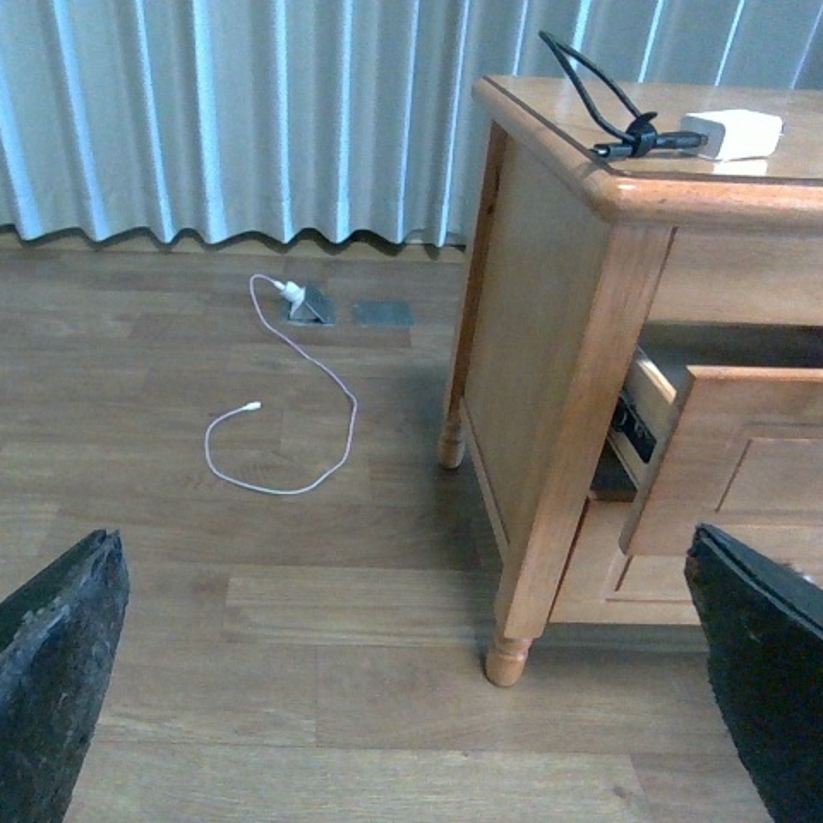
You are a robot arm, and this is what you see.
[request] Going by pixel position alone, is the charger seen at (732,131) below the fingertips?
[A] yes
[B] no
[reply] [B]
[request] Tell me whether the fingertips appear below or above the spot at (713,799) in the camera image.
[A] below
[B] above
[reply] [B]
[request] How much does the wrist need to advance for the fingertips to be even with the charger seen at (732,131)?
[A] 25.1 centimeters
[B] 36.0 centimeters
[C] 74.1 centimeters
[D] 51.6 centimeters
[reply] [B]
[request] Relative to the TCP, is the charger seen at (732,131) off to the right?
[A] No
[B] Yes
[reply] [B]
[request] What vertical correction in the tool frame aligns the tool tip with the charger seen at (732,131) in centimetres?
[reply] up 1.7 centimeters
